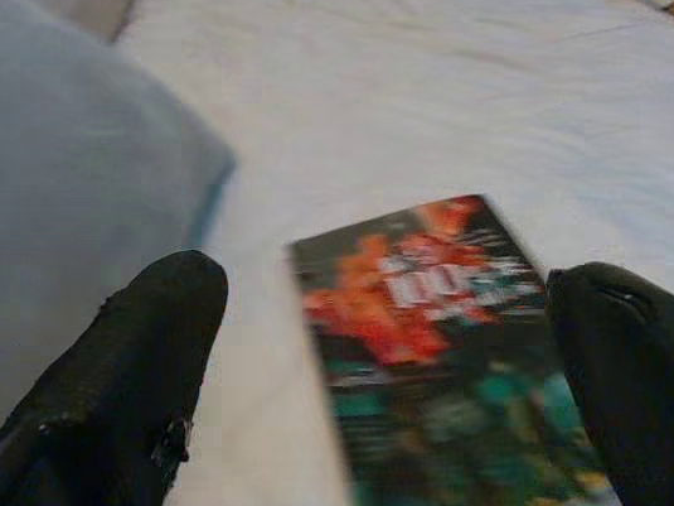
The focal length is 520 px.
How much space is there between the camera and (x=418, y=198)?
0.411 m

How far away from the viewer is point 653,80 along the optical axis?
1.737 feet

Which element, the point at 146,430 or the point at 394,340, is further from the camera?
the point at 394,340

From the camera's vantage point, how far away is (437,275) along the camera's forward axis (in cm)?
32.8

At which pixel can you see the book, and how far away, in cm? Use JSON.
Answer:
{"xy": [444, 322], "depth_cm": 30.3}

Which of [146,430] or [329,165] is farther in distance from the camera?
[329,165]

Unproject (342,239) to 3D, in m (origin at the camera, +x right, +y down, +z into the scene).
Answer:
(0.004, -0.010, 0.363)

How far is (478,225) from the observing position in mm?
354

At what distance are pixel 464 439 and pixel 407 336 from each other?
0.218 feet

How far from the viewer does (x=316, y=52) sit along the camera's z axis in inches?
25.36

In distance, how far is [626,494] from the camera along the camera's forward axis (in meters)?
0.075

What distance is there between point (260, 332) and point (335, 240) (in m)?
0.085

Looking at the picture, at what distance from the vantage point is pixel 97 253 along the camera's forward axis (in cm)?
23.8

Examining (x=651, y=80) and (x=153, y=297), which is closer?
(x=153, y=297)

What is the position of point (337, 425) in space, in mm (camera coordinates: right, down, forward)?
(0, 89, 267)

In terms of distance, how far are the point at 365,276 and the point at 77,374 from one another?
0.275m

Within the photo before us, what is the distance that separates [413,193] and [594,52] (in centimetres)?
34.6

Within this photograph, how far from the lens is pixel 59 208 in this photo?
9.09 inches
